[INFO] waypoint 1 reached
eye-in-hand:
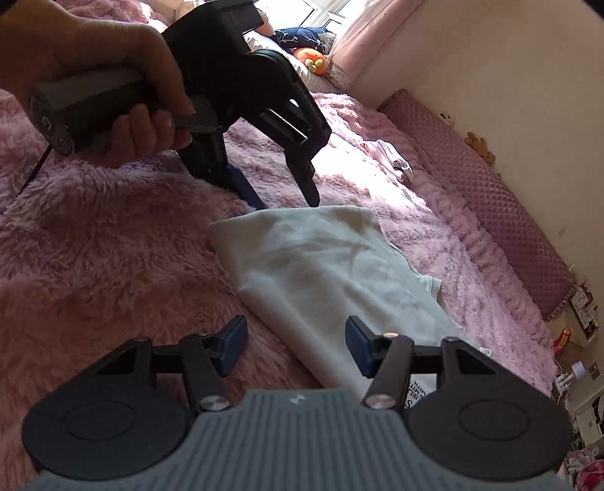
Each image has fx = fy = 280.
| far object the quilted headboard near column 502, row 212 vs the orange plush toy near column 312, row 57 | the quilted headboard |
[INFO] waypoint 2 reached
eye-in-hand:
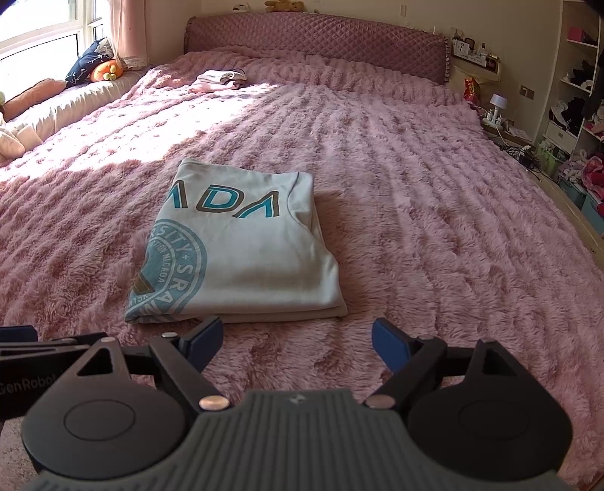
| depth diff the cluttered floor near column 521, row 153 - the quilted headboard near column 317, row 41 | -1.7 ft |
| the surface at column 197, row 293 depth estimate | 0.9 ft |
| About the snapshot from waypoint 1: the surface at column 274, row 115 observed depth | 0.6 ft |
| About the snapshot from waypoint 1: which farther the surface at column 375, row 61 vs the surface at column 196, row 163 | the surface at column 375, row 61 |
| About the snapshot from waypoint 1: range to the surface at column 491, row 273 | 4.2 ft |
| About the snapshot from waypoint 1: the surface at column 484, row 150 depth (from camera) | 5.6 ft |
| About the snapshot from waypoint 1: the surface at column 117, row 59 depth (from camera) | 0.3 ft |
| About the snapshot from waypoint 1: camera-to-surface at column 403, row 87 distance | 6.2 ft |
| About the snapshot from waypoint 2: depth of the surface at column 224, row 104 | 3.2 ft |
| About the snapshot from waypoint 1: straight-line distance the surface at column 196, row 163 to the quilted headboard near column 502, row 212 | 6.5 ft |
